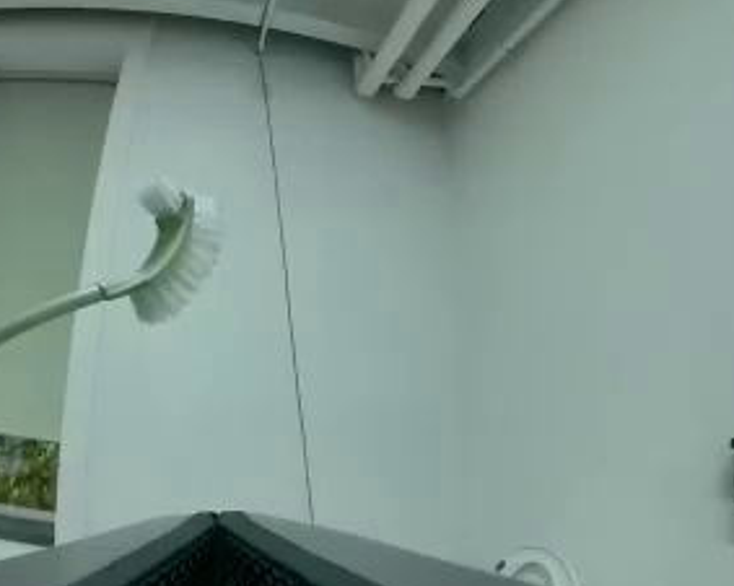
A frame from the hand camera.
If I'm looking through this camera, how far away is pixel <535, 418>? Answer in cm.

141.8

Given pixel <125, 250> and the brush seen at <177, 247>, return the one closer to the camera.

brush seen at <177, 247>

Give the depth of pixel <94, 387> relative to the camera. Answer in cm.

100.1

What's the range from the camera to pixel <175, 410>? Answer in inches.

43.6

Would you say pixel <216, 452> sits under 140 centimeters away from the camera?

yes

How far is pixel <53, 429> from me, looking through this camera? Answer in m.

0.985

